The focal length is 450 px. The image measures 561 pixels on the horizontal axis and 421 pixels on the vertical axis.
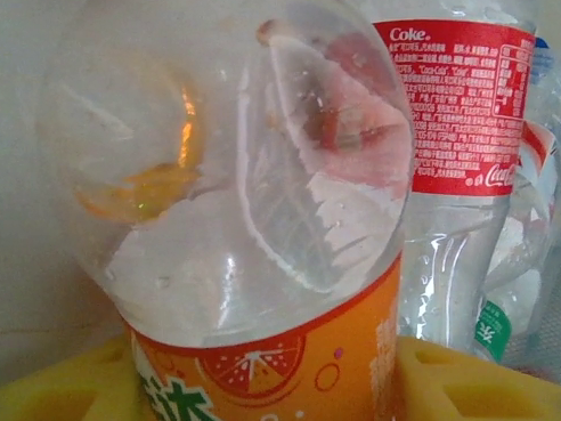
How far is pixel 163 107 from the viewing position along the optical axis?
66 mm

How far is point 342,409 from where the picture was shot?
7.1cm

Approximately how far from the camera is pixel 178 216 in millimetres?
64

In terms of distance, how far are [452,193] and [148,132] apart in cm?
8.7

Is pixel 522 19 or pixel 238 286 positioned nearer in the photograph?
pixel 238 286

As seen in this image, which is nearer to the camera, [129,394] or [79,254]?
[129,394]

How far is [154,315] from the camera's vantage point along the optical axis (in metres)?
0.06

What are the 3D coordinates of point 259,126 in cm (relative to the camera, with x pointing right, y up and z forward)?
(-0.3, 1.2, 6.6)

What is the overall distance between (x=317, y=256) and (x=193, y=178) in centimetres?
2.1

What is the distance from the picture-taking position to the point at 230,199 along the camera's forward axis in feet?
0.21

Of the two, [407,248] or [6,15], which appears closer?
[6,15]

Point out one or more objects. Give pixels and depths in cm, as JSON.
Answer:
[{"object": "orange-label bottle", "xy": [234, 181], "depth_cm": 6.4}]

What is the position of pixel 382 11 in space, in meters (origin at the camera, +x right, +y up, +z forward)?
(0.028, 0.054, 0.120)

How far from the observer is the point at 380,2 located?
0.12 meters

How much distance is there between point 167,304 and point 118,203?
0.055 feet

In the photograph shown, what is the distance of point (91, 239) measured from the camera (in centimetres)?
6.9

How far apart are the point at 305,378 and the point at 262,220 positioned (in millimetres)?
24

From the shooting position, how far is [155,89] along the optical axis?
6.7 cm
